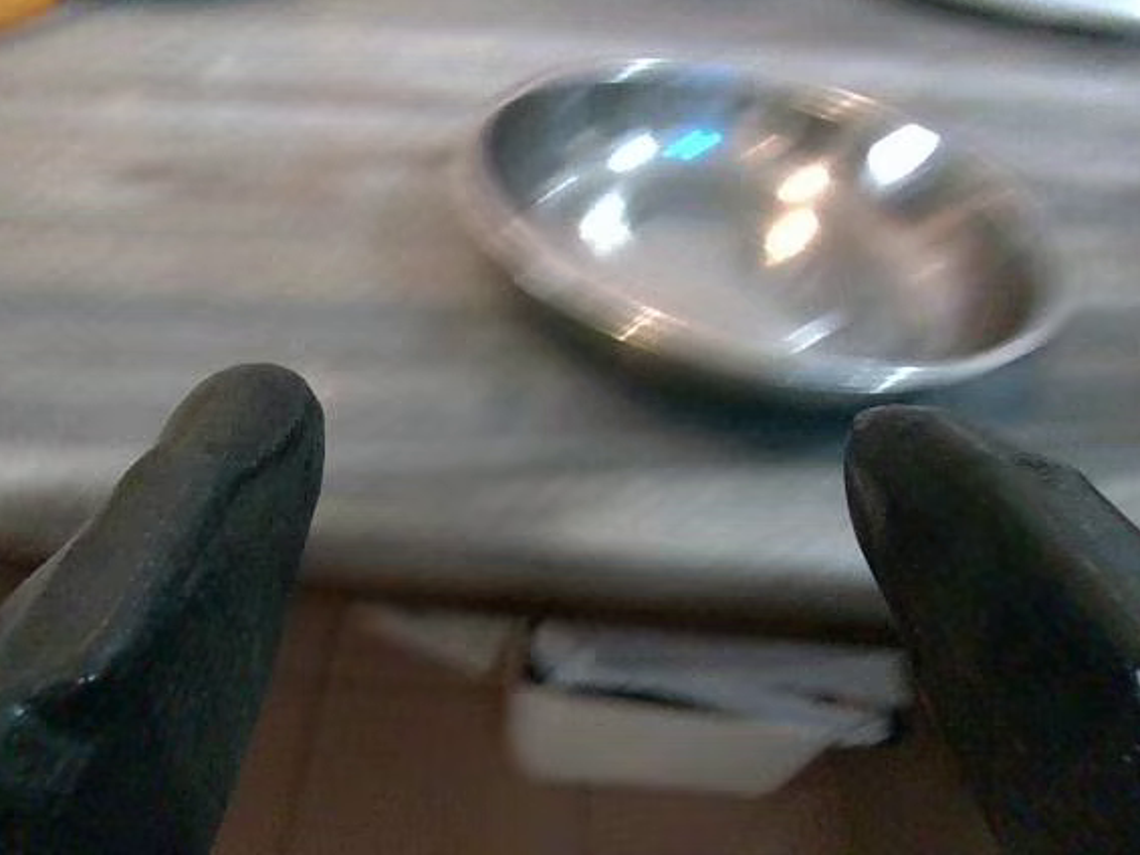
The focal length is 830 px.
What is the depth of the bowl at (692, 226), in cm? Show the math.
Physical size ≈ 16.8 cm
Opposite edges: (453, 186), (1064, 288)
Size in the image = sqrt((1064 - 453)^2 + (288 - 186)^2) = 619 px
Distance = focal length * physical size / size in the image = 830 * 16.8 / 619 = 22.5 cm
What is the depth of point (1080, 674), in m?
0.06
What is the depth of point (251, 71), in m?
0.31
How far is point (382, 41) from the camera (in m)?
0.34
